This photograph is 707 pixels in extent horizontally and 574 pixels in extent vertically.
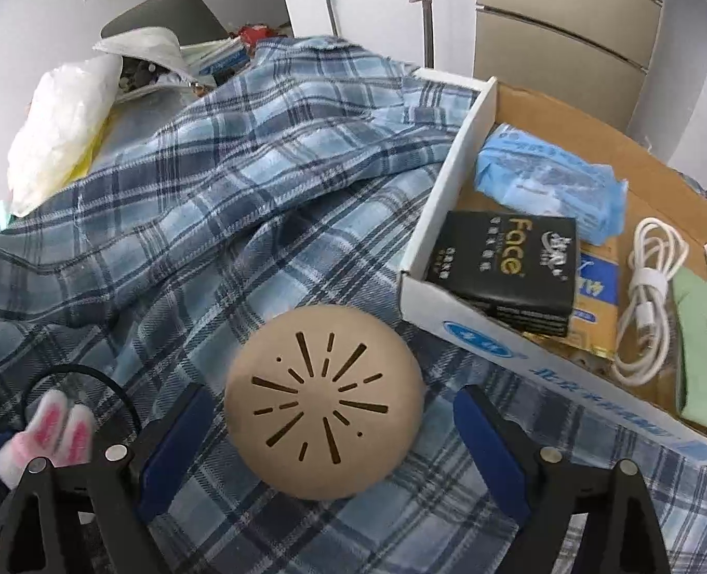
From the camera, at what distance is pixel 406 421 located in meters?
0.11

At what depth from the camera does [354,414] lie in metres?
0.12

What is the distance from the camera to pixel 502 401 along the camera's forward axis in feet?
0.40

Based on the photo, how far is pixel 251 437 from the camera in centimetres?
11.1

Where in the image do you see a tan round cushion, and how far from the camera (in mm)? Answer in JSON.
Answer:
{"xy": [324, 401], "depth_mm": 118}

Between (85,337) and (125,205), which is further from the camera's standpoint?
(125,205)

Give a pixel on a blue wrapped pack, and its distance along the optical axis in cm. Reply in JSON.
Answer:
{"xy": [550, 186], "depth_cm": 12.5}

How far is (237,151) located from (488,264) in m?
0.17

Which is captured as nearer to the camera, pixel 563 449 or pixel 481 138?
pixel 563 449

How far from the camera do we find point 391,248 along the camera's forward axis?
166 mm

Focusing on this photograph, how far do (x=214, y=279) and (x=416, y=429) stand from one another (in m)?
0.12

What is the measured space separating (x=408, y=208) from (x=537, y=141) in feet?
0.27

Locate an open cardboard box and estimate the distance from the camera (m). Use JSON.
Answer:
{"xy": [441, 295], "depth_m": 0.106}

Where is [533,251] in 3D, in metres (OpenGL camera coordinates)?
(0.071, 0.014, -0.112)

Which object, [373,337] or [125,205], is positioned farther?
[125,205]

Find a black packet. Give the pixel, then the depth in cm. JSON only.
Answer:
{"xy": [504, 269], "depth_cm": 11.4}

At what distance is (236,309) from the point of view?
149mm

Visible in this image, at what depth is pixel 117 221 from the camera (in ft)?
0.54

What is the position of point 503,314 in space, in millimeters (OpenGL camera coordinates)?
(58, -10, -113)

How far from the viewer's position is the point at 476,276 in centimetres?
11.7

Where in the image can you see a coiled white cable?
(649, 295)

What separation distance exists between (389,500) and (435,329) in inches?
2.93
